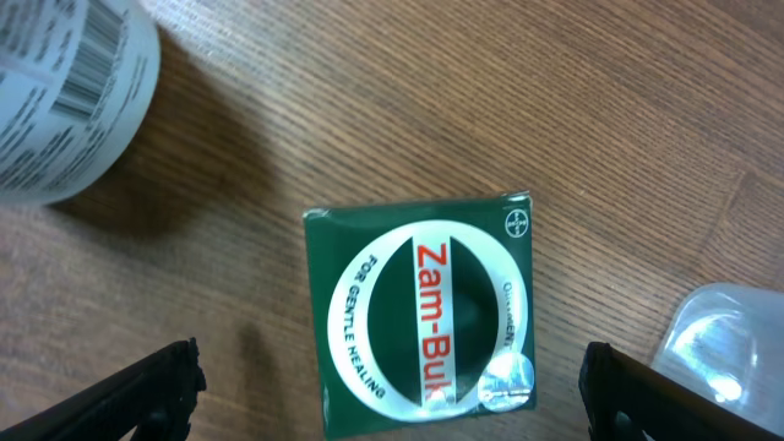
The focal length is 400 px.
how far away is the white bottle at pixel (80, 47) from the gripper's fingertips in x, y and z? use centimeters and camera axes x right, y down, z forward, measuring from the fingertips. (-6.2, -6.9, -1.7)
